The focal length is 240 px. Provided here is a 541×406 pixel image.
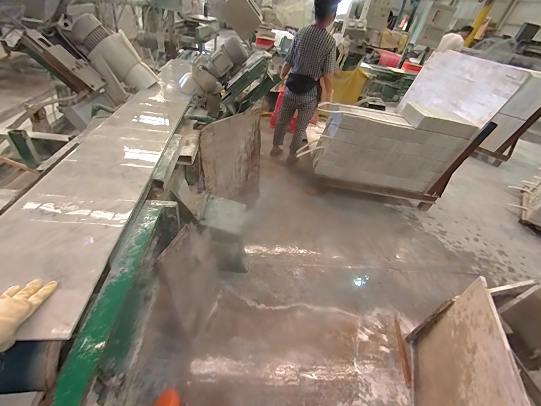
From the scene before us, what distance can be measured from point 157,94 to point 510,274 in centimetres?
267.3

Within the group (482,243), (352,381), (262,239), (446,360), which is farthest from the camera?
(482,243)

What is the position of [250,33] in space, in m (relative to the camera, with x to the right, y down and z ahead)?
(-0.099, -0.836, 1.202)

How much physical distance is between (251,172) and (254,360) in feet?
3.77

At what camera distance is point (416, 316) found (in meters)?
1.39

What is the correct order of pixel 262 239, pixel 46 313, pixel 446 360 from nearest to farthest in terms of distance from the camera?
pixel 46 313 < pixel 446 360 < pixel 262 239

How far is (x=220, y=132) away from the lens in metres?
1.35

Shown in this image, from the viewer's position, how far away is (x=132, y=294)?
24.15 inches

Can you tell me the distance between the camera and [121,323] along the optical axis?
572mm

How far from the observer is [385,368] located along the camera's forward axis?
1176 mm

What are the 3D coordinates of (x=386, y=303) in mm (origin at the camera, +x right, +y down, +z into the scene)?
(694, 600, 1451)

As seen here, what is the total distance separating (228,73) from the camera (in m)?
1.41

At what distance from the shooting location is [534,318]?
1.22 metres

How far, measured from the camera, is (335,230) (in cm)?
186.4

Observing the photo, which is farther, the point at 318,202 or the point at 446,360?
the point at 318,202

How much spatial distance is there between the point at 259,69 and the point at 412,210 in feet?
5.68

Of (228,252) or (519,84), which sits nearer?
(228,252)

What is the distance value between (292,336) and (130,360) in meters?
0.80

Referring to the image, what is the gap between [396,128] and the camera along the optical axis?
1699 mm

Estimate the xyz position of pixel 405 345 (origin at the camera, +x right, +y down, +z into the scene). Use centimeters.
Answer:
(70.0, 73.9, 126.5)

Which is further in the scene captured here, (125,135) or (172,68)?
(172,68)

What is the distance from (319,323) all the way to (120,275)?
1.04m

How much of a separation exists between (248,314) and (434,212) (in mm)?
1849
